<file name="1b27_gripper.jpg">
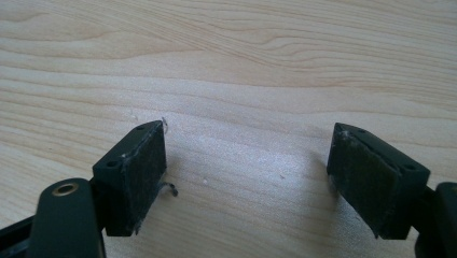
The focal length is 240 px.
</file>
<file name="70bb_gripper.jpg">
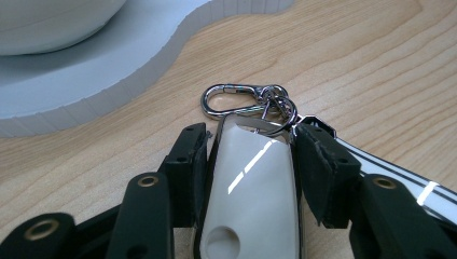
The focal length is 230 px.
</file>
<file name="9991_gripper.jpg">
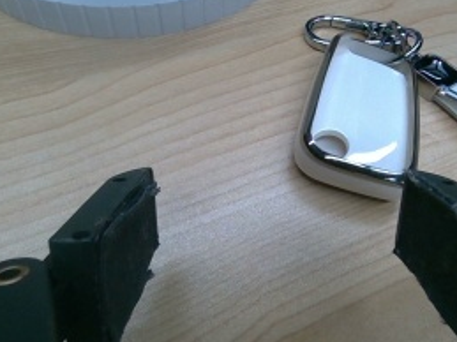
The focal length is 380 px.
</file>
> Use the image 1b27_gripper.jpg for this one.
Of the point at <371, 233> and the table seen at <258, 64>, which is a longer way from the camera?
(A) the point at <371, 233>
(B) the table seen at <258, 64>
B
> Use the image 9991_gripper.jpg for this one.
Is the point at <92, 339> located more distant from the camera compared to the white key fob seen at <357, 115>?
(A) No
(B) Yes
A
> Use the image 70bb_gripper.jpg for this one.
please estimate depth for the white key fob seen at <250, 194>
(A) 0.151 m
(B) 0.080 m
B
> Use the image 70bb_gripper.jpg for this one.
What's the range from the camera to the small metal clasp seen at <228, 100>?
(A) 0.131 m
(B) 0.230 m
A
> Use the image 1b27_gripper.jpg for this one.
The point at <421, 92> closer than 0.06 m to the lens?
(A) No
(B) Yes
A
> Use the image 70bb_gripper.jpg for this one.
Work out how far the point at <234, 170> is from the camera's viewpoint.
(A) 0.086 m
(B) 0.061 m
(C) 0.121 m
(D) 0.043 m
A
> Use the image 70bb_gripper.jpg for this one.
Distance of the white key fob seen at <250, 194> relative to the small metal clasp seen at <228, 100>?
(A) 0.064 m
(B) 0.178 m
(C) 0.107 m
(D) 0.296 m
A
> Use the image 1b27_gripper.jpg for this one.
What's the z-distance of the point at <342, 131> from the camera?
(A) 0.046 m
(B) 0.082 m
B
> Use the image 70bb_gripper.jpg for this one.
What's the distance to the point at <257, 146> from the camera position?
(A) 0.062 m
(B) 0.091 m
B
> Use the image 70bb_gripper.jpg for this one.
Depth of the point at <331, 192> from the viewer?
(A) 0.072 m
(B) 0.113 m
A
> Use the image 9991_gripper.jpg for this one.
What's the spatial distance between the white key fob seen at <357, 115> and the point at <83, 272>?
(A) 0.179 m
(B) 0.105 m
B
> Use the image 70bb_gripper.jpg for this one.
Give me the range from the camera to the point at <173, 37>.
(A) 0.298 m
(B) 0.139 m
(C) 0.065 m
B
